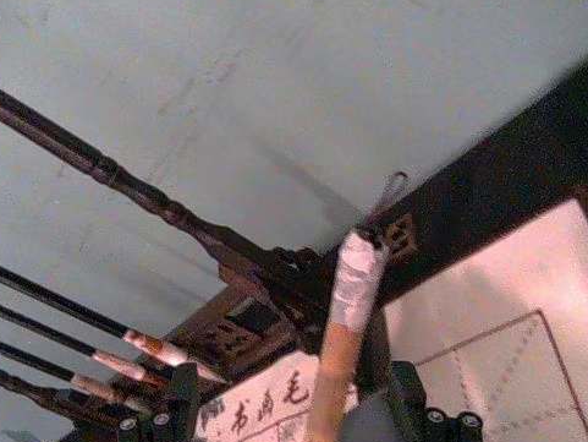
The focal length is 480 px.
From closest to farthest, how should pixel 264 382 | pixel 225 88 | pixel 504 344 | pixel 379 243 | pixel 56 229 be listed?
pixel 379 243 < pixel 504 344 < pixel 225 88 < pixel 264 382 < pixel 56 229

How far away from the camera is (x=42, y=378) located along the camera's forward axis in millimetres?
644

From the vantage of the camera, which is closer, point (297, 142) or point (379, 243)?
point (379, 243)

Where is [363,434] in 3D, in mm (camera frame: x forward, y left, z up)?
(206, -30, -91)

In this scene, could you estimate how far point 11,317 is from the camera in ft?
0.978

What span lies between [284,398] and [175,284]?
0.184 m

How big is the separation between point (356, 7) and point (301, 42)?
40 mm

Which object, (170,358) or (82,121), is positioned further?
(82,121)

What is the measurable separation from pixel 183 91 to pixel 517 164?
0.746 feet

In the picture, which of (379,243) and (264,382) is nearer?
(379,243)

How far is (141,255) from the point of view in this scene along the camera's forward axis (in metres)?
0.459

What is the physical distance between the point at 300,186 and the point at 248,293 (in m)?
0.138

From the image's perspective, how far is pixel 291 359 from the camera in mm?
382

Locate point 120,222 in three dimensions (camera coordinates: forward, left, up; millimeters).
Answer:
(428, 157, -1)

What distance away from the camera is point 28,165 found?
38.5 centimetres

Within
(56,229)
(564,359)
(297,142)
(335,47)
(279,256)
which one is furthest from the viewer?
(56,229)

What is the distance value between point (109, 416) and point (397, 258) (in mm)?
276

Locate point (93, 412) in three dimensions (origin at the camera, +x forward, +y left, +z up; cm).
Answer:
(39.4, 16.9, -16.1)

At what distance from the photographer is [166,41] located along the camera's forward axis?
0.311 metres

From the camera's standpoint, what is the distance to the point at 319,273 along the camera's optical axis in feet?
1.002

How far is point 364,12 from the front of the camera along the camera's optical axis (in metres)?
0.297

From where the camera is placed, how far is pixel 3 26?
304 millimetres

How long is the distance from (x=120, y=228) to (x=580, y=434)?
370 millimetres
